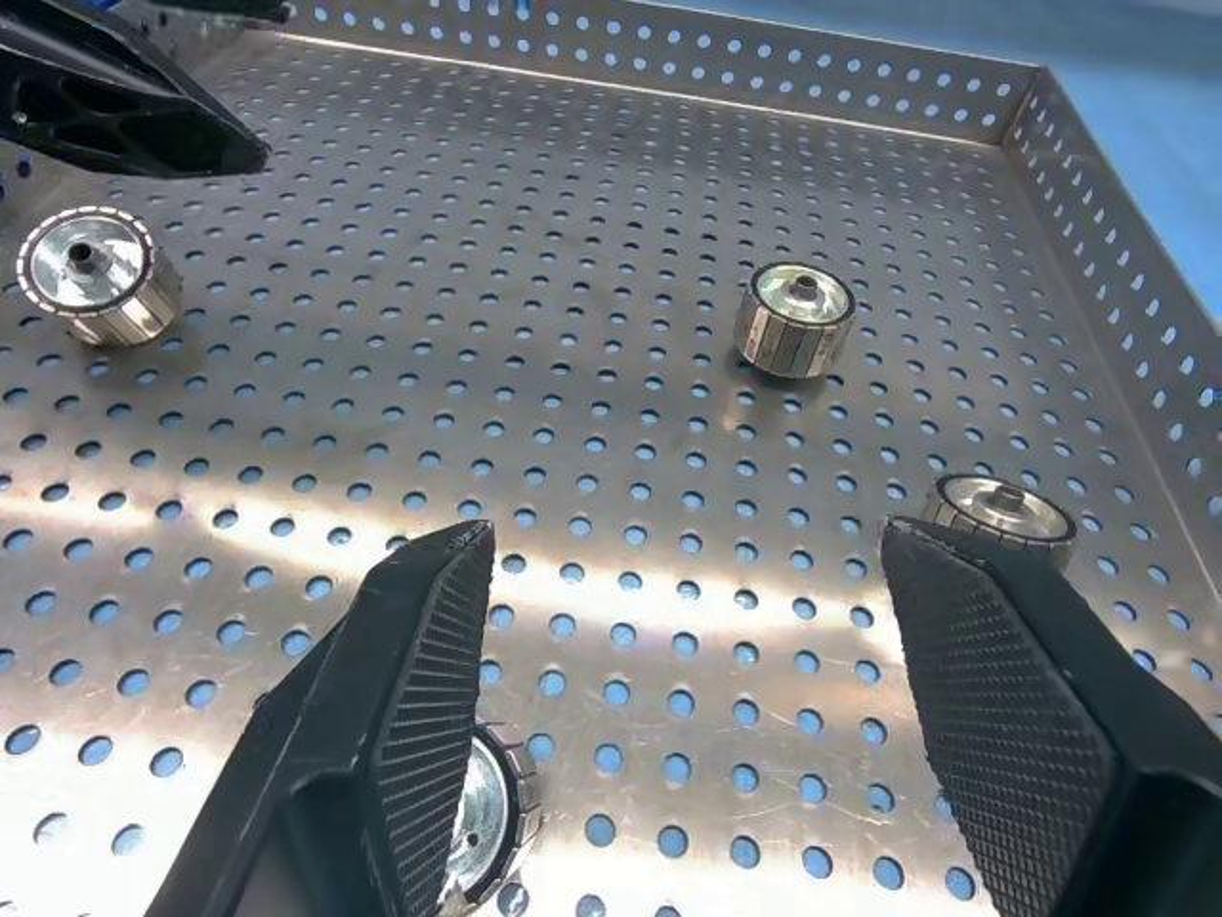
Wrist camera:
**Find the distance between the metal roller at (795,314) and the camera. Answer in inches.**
10.2

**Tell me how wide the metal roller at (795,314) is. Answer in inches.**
1.5

